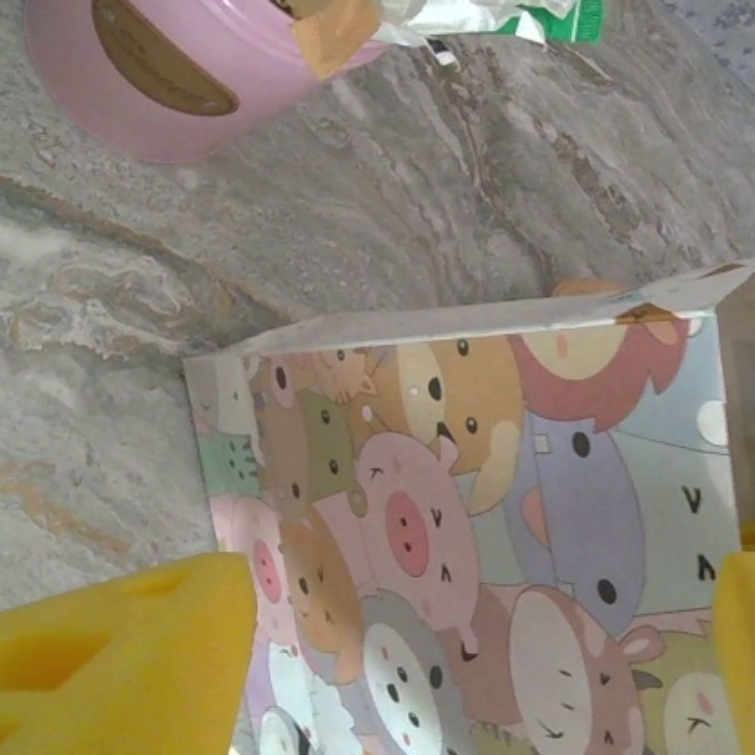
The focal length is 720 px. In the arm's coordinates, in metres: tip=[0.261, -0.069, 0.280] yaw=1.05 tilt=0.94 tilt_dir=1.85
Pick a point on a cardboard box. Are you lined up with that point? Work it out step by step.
Cardboard box: pixel (483, 503)
Spot straight below the gripper: (22, 493)
Offset right in the picture ≈ 0.058 m
Offset up in the picture ≈ 0.006 m
Picture right, in the arm's axes = (cos(yaw), sin(yaw)) = (cos(1.05), sin(1.05)) = (0.498, 0.867)
Picture up, in the arm's axes = (-sin(yaw), cos(yaw)) = (-0.867, 0.498)
Move = offset right × picture right + offset up × picture up = 0.058 × (0.498, 0.867) + 0.006 × (-0.867, 0.498) = (0.024, 0.053) m
Target = tip + move = (0.261, -0.069) + (0.024, 0.053) = (0.285, -0.016) m
Length of the move = √(0.024² + 0.053²) = 0.058 m
Lined up (within 0.02 m)? 0.058 ≥ 0.02, so no
